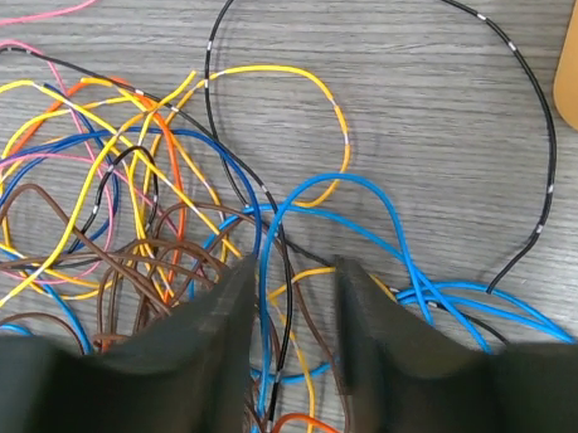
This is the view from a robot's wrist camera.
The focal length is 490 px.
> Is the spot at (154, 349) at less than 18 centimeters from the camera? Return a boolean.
true
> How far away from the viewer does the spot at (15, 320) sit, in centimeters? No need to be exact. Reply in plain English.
The spot at (15, 320) lies at roughly 22 centimeters from the camera.
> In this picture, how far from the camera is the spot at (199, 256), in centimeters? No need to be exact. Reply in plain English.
From the viewpoint of this photo, the spot at (199, 256) is 18 centimeters away.
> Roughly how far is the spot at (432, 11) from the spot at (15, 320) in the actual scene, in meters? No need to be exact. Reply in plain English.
Straight-line distance, the spot at (432, 11) to the spot at (15, 320): 0.21 meters.
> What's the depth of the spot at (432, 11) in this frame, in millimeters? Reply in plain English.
From the lens, the spot at (432, 11) is about 162 millimeters away.
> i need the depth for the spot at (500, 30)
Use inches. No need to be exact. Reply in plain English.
Seen from the camera, the spot at (500, 30) lies at a depth of 6 inches.
